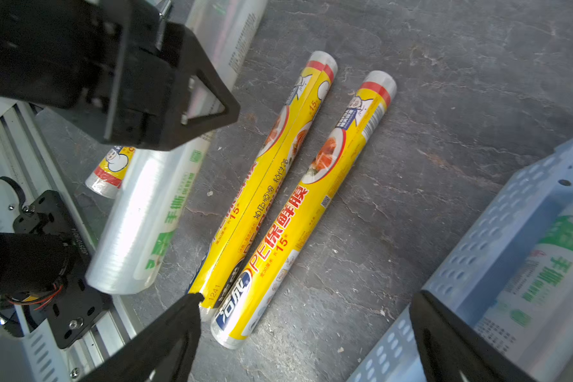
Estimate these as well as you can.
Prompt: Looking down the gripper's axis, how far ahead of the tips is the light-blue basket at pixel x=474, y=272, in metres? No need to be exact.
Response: Approximately 0.04 metres.

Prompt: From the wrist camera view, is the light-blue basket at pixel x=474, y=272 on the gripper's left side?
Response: no

